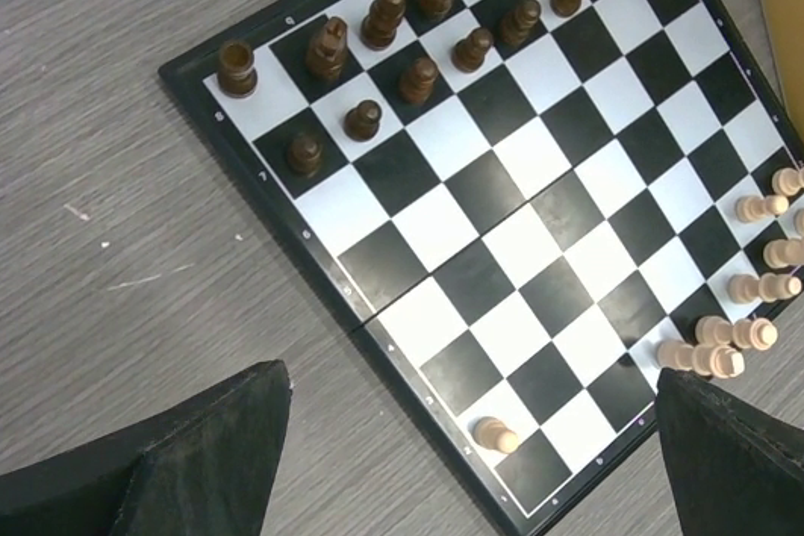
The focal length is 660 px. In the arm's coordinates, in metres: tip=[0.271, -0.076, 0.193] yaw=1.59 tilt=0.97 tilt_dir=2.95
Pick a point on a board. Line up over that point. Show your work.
Board: pixel (520, 239)
Going straight down, the gripper lands at: (369, 358)
Error right in the image ≈ 0.074 m
Error up in the image ≈ 0.060 m
Image right, in the arm's axes = (cos(yaw), sin(yaw)) = (cos(1.59), sin(1.59)) = (-0.019, 1.000)
Image up, in the arm's axes = (-sin(yaw), cos(yaw)) = (-1.000, -0.019)
Move = error right * image right + error up * image up = 0.074 * (-0.019, 1.000) + 0.060 * (-1.000, -0.019) = (-0.061, 0.073) m
Goal = tip + move = (0.271, -0.076) + (-0.061, 0.073) = (0.210, -0.003) m
Distance to move = sqrt((-0.061)^2 + 0.073^2) = 0.095 m
Lined up before the move (within 0.02 m)? 0.095 >= 0.02, so no
